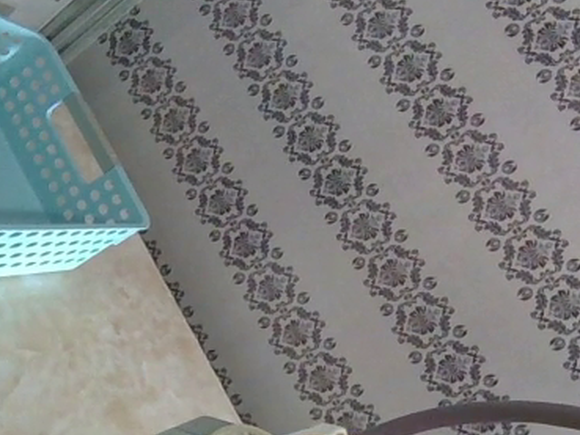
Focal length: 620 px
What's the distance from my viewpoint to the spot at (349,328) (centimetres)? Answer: The depth of the spot at (349,328) is 68.4 cm.
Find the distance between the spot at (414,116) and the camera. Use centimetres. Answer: Seen from the camera, the spot at (414,116) lies at a depth of 66.9 cm.
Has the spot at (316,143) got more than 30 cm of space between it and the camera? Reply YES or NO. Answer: YES
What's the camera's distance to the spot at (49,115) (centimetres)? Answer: Seen from the camera, the spot at (49,115) lies at a depth of 56.8 cm.
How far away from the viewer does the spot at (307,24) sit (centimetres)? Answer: In this image, the depth of the spot at (307,24) is roughly 71.7 cm.
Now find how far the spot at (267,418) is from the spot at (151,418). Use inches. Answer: Measured in 3D, the distance from the spot at (151,418) to the spot at (267,418) is 8.7 in.
